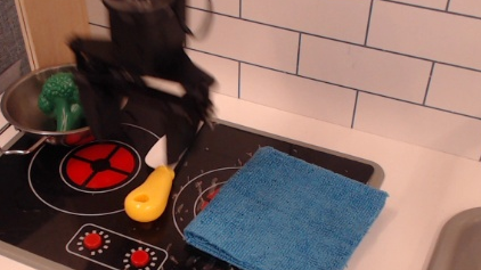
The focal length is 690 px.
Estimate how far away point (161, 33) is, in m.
0.409
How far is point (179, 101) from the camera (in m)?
0.417
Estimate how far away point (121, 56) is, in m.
0.413
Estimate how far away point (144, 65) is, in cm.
40.9
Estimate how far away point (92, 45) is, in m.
0.432
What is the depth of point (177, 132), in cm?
42.6
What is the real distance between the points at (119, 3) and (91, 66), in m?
0.068
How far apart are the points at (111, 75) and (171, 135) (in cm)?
5.7
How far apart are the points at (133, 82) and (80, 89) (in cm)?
3.5
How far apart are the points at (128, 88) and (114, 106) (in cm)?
4.2
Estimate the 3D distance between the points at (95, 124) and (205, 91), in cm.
8.8
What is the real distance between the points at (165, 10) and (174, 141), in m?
0.078
